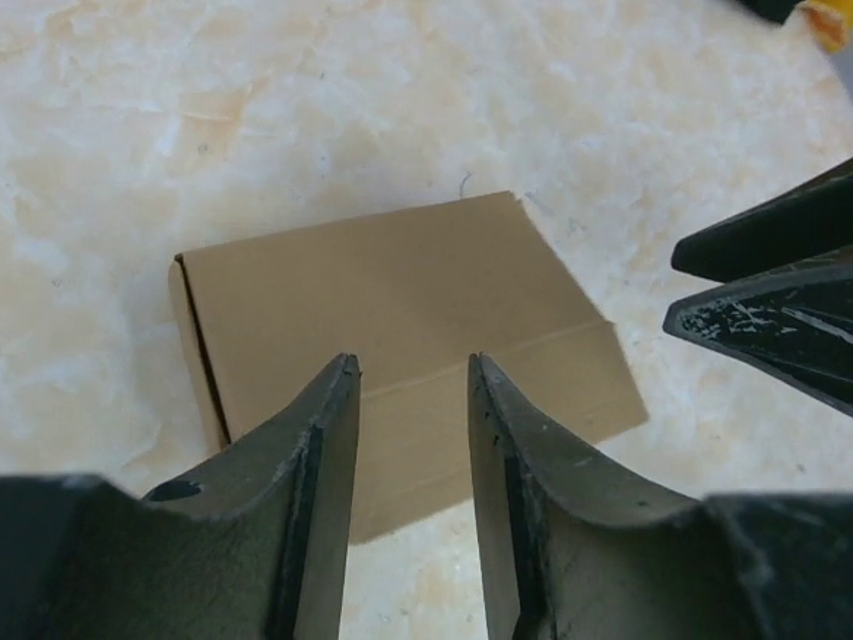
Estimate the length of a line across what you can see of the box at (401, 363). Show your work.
Physical size ≈ 13.9 cm
Endpoints: (345, 221), (457, 502)
Size in pixels = √((457 − 345)² + (502 − 221)²) = 302 px
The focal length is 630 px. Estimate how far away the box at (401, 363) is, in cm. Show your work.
Distance from the camera = focal length × physical size ÷ size in pixels = 630 × 13.9 ÷ 302 = 29.0 cm
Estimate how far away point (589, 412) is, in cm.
29.2
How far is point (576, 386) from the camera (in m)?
0.292
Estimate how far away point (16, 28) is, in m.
0.319
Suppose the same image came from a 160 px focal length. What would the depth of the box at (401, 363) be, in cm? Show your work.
Distance from the camera = focal length × physical size ÷ size in pixels = 160 × 13.9 ÷ 302 = 7.4 cm
